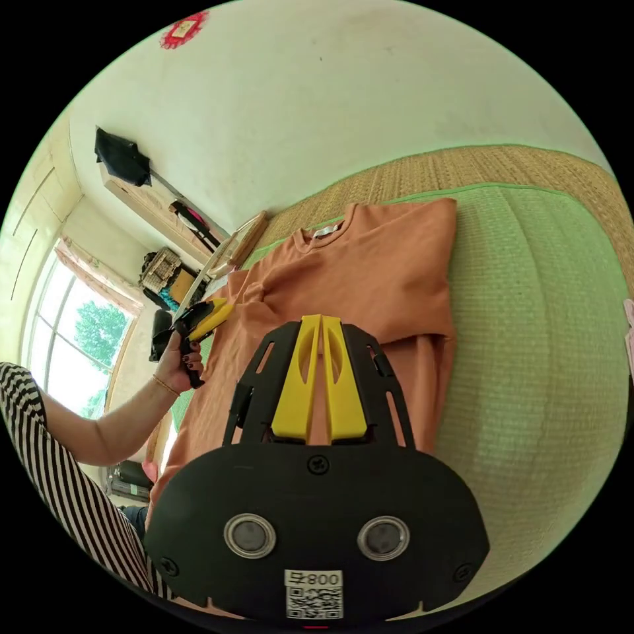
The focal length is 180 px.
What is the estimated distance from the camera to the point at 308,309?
0.985ft

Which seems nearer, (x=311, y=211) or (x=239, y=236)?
(x=311, y=211)

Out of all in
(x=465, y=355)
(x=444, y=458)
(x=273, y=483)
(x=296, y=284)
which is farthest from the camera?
(x=296, y=284)

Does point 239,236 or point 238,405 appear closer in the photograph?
point 238,405

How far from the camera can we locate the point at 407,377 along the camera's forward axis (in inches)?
6.48

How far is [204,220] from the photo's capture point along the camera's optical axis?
1038mm

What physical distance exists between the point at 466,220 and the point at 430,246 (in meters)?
0.11

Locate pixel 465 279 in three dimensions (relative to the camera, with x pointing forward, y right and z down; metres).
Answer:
(0.181, 0.176, -0.050)

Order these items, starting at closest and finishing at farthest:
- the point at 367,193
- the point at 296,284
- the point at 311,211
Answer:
the point at 296,284
the point at 367,193
the point at 311,211

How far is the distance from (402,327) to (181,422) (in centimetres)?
60.6

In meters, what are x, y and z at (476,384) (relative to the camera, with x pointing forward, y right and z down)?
(0.130, 0.145, 0.059)

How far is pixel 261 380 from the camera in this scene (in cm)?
7.5

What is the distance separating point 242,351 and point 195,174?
3.467 ft

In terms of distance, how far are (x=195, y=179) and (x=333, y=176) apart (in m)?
0.81

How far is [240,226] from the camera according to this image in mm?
1020

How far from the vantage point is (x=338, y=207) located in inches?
18.52

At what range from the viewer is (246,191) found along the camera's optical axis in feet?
2.45

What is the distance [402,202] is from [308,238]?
0.24 meters

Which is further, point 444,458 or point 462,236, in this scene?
point 462,236

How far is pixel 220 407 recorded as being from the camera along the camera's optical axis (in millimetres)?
353

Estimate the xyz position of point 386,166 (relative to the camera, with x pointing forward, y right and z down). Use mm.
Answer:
(433, 204, -481)

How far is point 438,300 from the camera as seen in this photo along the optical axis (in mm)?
166

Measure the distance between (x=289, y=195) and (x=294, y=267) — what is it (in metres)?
0.61
